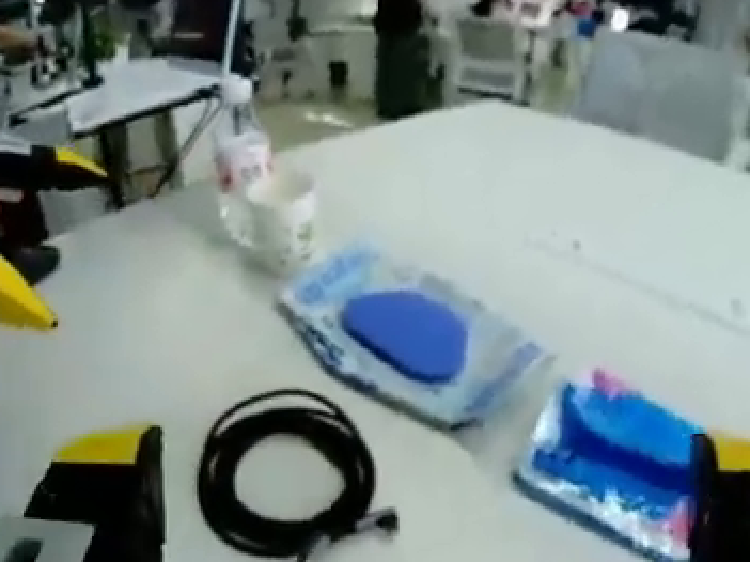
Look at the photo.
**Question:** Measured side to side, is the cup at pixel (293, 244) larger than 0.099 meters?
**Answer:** No.

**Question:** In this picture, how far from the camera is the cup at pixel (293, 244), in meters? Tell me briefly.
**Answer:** Close to 0.410 meters.

